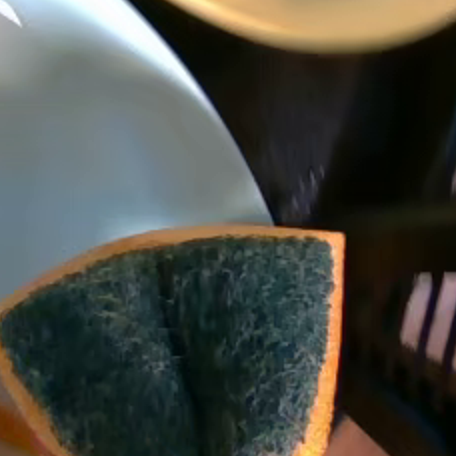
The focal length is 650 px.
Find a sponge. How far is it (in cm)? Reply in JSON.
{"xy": [165, 345], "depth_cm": 8.5}
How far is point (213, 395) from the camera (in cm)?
8.4
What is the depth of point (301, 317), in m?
0.088
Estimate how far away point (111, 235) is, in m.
0.124
